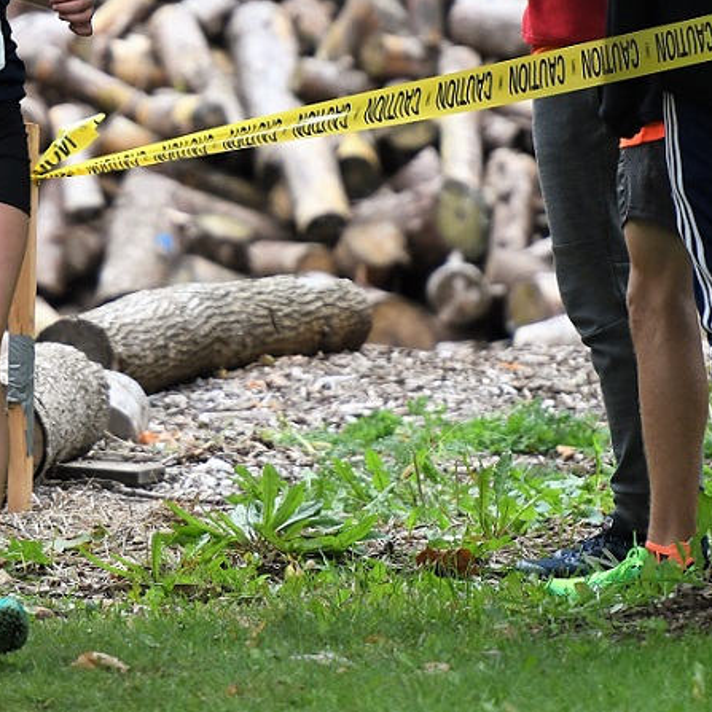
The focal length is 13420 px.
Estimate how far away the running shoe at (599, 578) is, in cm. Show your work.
Edge pixels: (550, 594), (650, 554)
Actual span across the view ≈ 18.4 cm
Span in the image = √((650 - 550)² + (594 - 554)²) = 108 px
Depth = focal length · actual span / span in the image = 13420 · 18.4 / 108 = 2286.4 cm
